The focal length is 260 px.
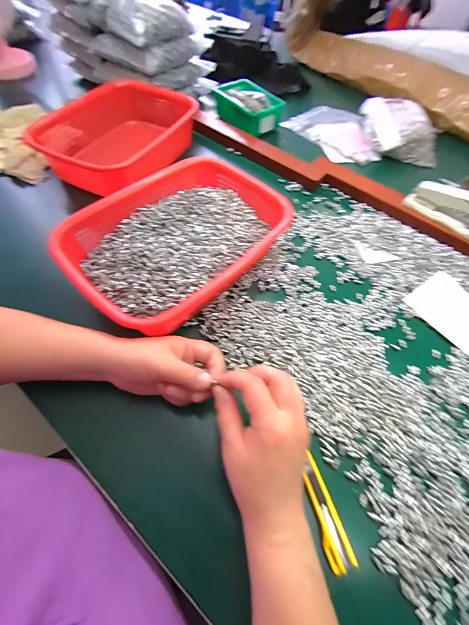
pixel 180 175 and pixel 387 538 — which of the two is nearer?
pixel 387 538

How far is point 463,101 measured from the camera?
599 mm

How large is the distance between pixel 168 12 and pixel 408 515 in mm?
950

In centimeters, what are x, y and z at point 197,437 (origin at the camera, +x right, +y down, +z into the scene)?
(-4.1, 14.1, 29.3)

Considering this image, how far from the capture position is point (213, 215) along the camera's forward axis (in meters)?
0.393

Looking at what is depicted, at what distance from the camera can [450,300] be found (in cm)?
38.2

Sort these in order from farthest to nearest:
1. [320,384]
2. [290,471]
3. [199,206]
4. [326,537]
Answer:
[199,206], [320,384], [326,537], [290,471]

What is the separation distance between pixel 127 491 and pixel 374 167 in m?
0.719

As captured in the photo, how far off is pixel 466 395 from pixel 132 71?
0.806 meters

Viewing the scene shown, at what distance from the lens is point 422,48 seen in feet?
2.062

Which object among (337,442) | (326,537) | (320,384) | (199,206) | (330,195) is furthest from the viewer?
(330,195)

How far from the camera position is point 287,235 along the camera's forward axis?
0.438m

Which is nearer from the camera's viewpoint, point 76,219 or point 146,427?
point 146,427

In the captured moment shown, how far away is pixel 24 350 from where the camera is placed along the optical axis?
27.0cm

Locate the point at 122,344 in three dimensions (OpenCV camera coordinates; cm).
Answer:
(-11.4, 3.2, 26.7)

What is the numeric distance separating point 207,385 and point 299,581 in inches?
6.05

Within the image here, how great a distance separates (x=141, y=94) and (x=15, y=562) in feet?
2.450

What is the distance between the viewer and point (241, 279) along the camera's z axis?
0.384 meters

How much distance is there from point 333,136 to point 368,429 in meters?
0.624

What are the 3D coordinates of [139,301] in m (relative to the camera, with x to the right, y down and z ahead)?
(-0.118, -0.014, 0.325)

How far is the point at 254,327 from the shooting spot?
1.140 feet

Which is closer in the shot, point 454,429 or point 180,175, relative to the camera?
point 454,429

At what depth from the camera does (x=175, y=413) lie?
30.2cm
